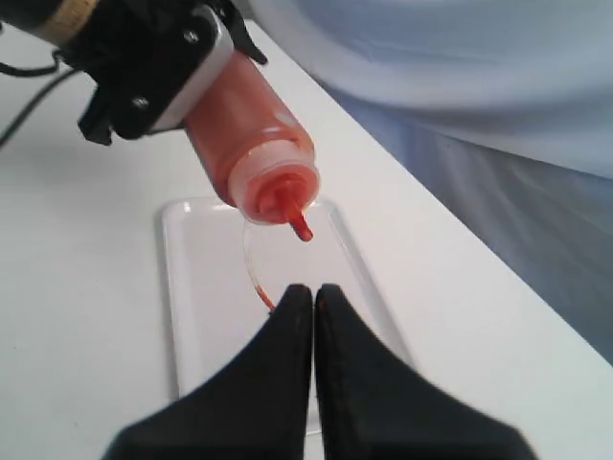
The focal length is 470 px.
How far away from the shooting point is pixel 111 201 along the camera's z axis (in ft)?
1.591

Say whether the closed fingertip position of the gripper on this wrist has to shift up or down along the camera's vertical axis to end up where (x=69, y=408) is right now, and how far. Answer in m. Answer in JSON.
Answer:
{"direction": "down", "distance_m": 0.103}

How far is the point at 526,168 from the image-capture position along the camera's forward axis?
3.285ft

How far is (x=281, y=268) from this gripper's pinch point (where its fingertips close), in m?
0.343

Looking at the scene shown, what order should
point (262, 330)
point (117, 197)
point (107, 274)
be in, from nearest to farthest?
point (262, 330)
point (107, 274)
point (117, 197)

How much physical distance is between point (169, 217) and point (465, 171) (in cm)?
81.7

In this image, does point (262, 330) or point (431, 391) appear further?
point (262, 330)

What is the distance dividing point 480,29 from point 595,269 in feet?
1.722

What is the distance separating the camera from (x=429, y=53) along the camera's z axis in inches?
42.37

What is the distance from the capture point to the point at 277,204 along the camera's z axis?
21.7 cm

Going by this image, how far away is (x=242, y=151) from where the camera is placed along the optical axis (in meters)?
0.216

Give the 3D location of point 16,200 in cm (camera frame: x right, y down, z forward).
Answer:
(-27.9, -0.9, 46.0)

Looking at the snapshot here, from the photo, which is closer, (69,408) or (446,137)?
(69,408)

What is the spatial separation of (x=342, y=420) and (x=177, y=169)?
1.682ft

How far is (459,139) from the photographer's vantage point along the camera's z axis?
1.096 metres

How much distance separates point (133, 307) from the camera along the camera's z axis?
1.309ft

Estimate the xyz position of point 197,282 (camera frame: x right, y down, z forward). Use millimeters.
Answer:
(-98, 65, 430)

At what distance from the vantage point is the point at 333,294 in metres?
0.111

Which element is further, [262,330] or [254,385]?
[262,330]

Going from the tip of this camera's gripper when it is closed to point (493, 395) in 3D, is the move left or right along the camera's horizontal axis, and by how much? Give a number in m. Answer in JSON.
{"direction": "right", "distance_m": 0.157}

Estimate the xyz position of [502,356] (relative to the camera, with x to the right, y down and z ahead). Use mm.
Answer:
(180, 134, 436)

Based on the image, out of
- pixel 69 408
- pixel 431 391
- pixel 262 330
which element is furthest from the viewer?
pixel 69 408

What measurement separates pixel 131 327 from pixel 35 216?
0.159m

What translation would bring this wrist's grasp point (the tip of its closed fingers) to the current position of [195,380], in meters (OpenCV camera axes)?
(-0.085, 0.096, 0.242)

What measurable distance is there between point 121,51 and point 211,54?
0.063 metres

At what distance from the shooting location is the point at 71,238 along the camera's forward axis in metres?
0.439

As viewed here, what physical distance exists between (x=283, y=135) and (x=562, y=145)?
0.885m
